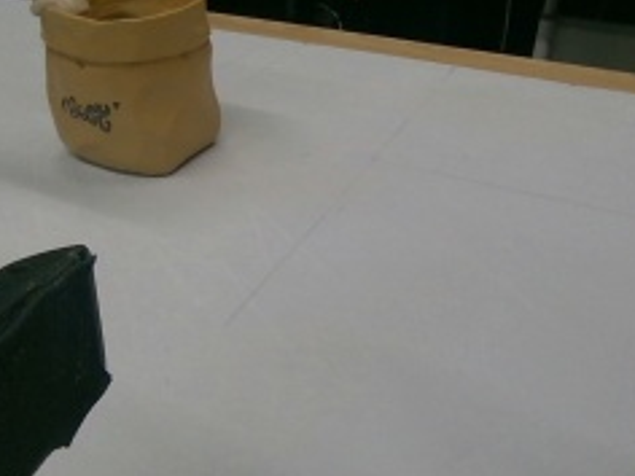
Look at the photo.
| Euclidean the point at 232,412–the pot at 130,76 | 6 inches. |
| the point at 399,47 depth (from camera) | 20 inches. |
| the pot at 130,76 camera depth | 10 inches. |
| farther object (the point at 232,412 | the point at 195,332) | The point at 195,332. |
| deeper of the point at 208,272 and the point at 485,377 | The point at 208,272. |
